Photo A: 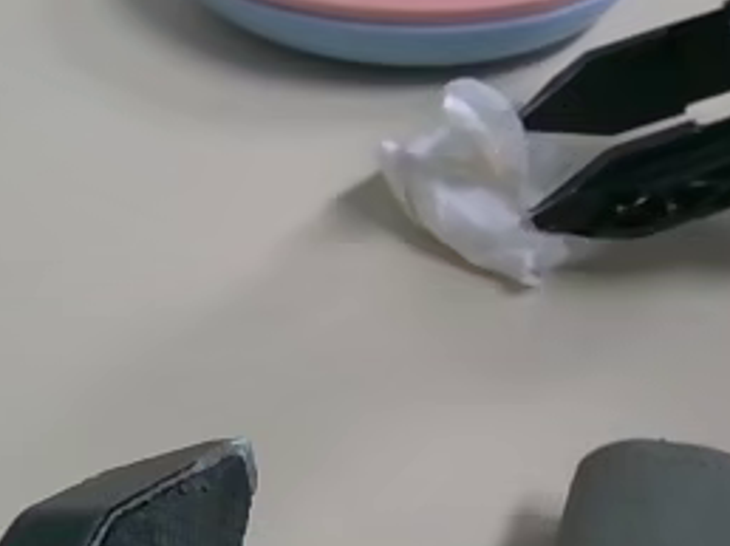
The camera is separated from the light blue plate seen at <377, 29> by 38.7 centimetres.
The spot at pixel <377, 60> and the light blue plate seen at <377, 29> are 1.5 centimetres apart.
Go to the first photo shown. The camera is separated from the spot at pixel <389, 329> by 30.6 centimetres.
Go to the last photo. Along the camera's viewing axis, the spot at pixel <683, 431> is 27.2 centimetres out.
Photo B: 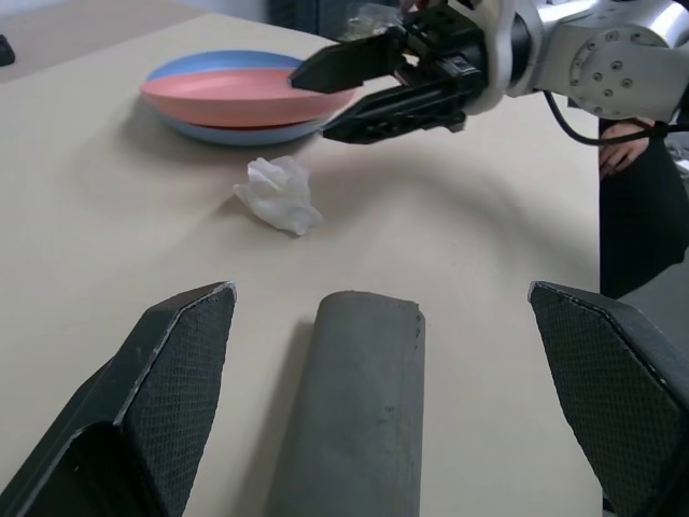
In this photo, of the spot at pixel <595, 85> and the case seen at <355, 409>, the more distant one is the spot at pixel <595, 85>.
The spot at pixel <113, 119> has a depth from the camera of 40.5 centimetres.
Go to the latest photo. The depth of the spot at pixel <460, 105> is 25.7 centimetres.
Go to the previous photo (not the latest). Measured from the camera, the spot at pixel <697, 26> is 32.2 centimetres away.
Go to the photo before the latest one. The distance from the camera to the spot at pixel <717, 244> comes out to 33.1 centimetres.
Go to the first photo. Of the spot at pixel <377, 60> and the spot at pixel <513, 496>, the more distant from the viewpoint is the spot at pixel <377, 60>.
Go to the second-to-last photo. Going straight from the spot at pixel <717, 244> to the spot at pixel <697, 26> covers 6.4 centimetres.
